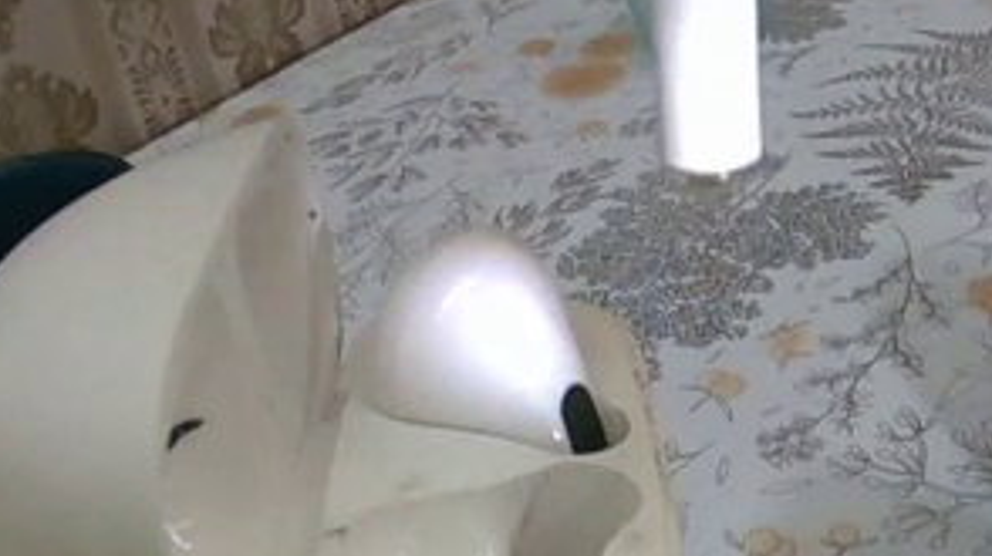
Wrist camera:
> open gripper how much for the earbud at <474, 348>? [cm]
1.3 cm
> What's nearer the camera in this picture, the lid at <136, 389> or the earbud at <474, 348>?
The lid
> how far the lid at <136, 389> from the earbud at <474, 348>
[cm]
2.6 cm
